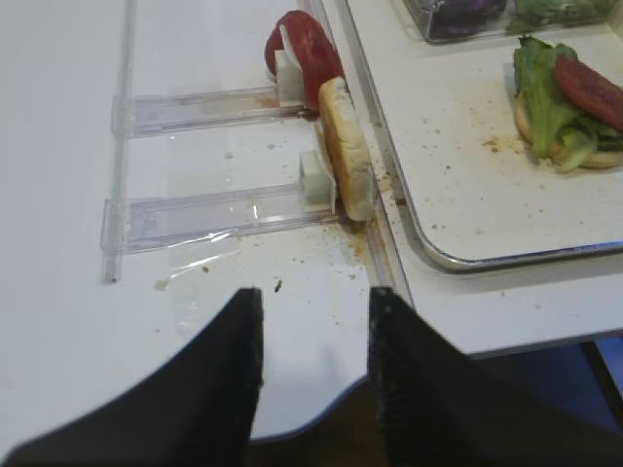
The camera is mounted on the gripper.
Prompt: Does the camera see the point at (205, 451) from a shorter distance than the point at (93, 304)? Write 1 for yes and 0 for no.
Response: 1

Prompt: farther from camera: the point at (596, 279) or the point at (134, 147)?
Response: the point at (134, 147)

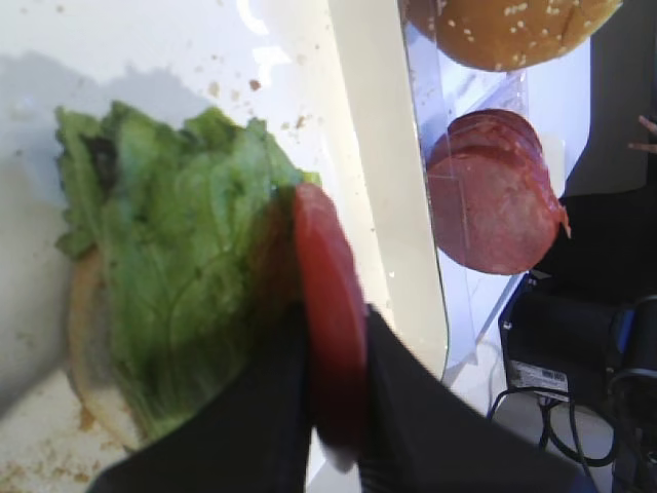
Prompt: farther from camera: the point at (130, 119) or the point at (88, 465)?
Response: the point at (88, 465)

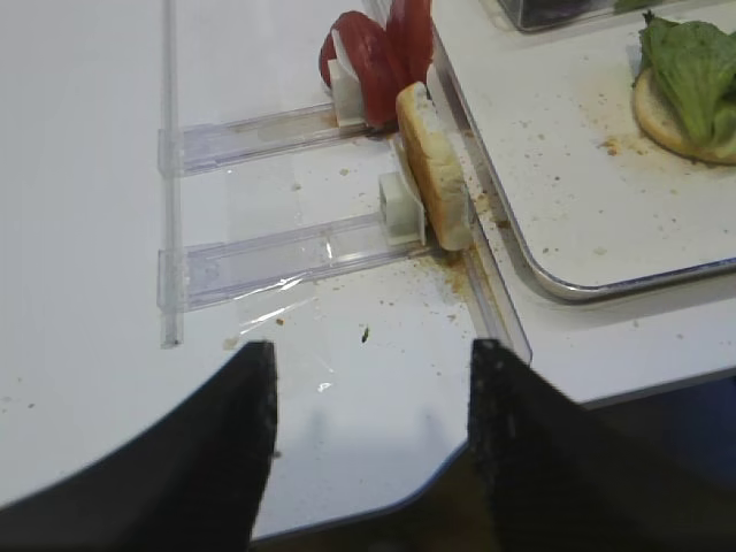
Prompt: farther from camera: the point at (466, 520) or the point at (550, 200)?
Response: the point at (550, 200)

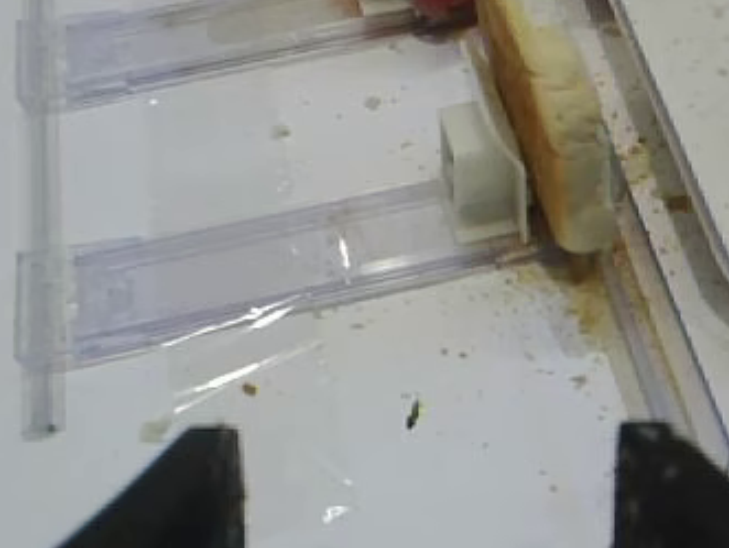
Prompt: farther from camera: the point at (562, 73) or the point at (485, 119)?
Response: the point at (485, 119)

